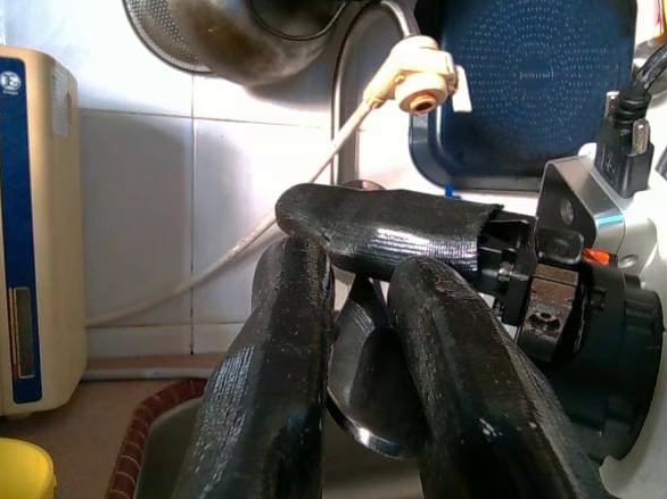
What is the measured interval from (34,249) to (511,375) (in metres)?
0.354

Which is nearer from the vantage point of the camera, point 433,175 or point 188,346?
point 188,346

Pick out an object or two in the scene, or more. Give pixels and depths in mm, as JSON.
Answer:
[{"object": "spoon", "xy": [365, 397], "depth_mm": 87}]

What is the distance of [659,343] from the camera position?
0.107 m

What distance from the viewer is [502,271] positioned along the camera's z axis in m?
0.117

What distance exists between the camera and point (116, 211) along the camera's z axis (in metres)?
0.485

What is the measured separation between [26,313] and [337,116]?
0.364 metres

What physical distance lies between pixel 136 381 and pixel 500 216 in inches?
16.63

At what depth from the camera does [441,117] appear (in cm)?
55.0

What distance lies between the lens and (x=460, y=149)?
0.555m

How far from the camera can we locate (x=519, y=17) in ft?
1.753

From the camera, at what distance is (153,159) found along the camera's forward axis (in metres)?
0.495

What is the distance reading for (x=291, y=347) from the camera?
6.3 centimetres

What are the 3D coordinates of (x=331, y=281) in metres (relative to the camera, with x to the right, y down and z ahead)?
(0.000, 0.006, 0.090)

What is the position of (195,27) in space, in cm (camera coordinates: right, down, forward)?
(-12.9, -20.6, 42.0)

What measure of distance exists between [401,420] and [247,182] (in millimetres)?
475

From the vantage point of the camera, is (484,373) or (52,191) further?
(52,191)
